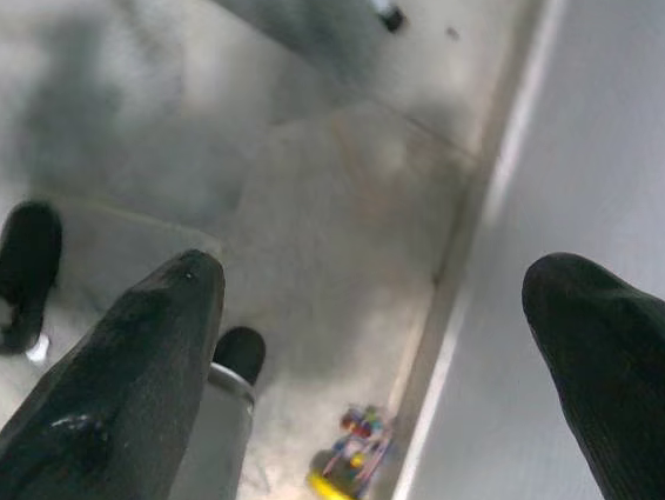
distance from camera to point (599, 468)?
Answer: 7.7 cm.
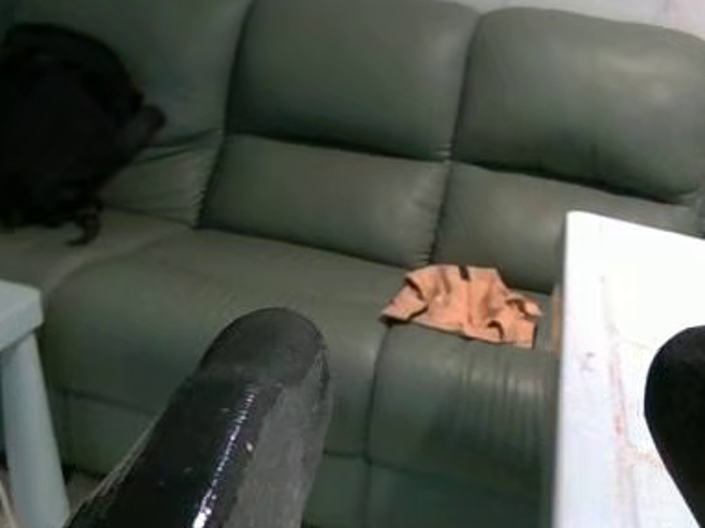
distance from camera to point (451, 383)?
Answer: 104.6 cm.
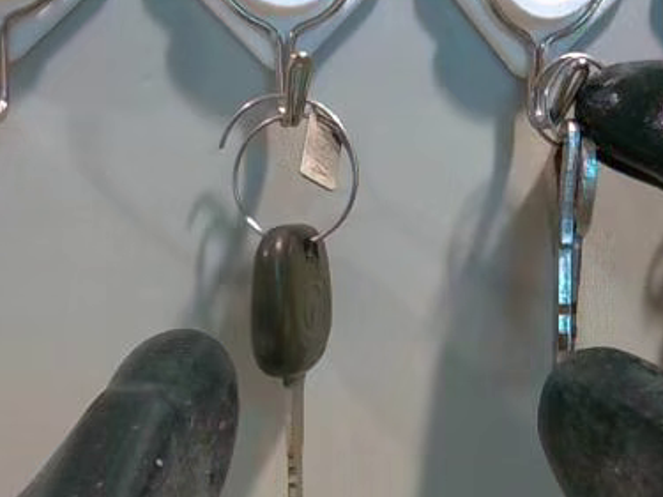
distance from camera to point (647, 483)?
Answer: 7.2 cm.
